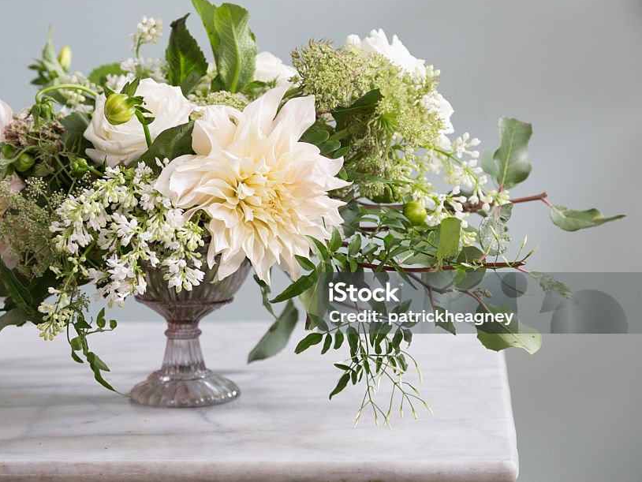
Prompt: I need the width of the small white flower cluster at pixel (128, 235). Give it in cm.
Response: 10.9 centimeters

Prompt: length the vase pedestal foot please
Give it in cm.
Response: 9.2 centimeters

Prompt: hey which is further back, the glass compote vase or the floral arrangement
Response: The glass compote vase

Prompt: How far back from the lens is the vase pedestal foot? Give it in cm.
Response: 101.7 centimeters

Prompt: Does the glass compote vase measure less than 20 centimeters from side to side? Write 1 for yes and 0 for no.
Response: 1

